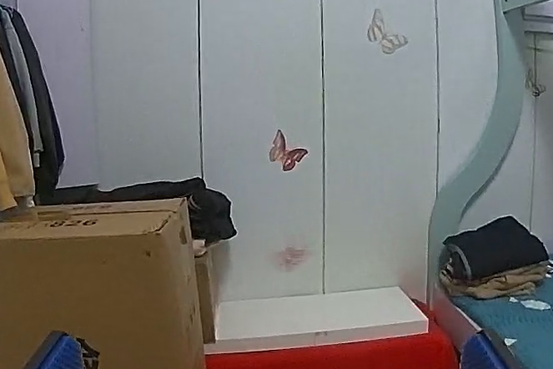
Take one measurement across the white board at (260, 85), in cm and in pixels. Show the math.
Real size ≈ 39.9 cm
Edge pixels: (200, 87), (322, 84)
Apparent size = sqrt((322 - 200)^2 + (87 - 84)^2) = 122 px
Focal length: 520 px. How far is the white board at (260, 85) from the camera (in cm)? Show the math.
Distance = focal length * real size / apparent size = 520 * 39.9 / 122 = 170.1 cm
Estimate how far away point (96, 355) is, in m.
1.002
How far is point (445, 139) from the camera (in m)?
1.732
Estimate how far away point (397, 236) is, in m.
1.784
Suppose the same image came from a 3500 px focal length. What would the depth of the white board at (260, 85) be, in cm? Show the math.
Distance = focal length * real size / apparent size = 3500 * 39.9 / 122 = 1144.7 cm
